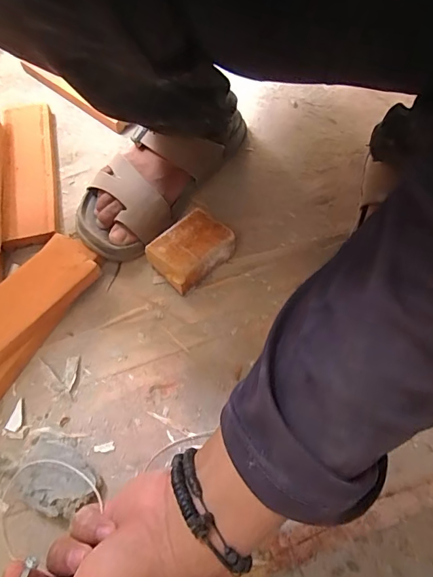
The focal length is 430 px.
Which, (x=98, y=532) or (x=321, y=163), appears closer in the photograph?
(x=98, y=532)

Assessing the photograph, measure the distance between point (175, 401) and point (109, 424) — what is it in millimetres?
59

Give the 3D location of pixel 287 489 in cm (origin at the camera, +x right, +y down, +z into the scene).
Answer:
(3.2, 9.2, 21.0)

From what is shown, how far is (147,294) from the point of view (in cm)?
43.1

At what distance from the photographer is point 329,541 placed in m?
0.31

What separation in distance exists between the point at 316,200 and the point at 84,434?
0.34m

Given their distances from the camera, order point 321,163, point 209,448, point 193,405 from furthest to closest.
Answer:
point 321,163, point 193,405, point 209,448

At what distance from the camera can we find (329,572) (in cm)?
32.6

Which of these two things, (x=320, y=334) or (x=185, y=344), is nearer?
(x=320, y=334)

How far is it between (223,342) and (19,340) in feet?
0.60

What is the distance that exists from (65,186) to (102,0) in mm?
321

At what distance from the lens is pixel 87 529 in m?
0.26

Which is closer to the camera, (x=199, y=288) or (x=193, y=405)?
(x=193, y=405)

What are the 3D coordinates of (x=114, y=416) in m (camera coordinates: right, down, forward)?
(-0.088, 0.107, 0.371)

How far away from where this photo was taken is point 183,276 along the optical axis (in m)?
0.40

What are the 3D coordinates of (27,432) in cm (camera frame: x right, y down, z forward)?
(-16.0, 12.0, 36.4)

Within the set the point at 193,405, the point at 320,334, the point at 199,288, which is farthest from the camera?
the point at 199,288

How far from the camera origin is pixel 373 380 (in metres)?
0.19

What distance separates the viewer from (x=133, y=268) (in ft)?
1.46

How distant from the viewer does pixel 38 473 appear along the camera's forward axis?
0.33 metres

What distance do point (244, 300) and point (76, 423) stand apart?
186mm

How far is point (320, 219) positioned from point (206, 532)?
338 mm

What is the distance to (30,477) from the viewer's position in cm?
32.7
